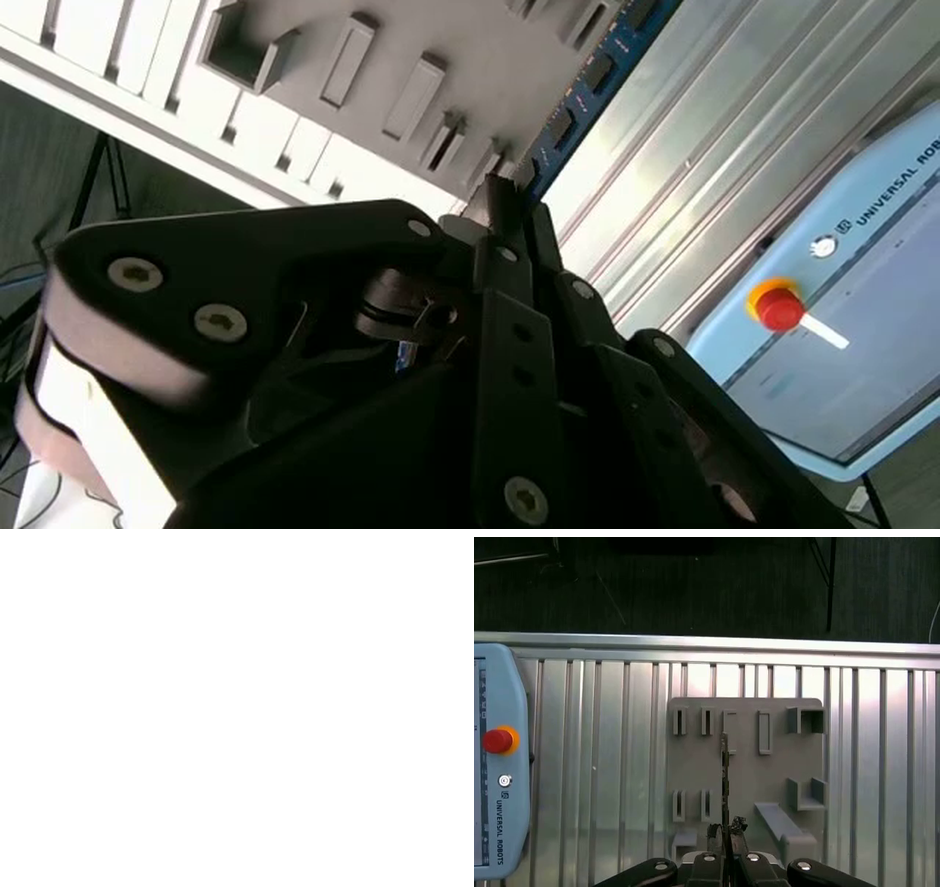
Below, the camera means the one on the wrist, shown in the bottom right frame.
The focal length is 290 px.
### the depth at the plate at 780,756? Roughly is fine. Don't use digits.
three hundred eighty-eight millimetres

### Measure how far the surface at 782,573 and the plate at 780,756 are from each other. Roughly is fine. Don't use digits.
one thousand eighty-seven millimetres

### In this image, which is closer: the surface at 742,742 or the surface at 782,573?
the surface at 742,742

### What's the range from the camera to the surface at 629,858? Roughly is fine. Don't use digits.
three hundred eighty-nine millimetres

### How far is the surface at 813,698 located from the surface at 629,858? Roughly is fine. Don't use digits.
three hundred thirty millimetres

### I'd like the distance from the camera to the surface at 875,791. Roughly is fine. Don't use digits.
three hundred ninety-four millimetres

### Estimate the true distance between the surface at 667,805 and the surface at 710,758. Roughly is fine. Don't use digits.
eighty-six millimetres

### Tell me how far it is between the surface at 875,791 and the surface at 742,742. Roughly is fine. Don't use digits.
one hundred ninety-eight millimetres

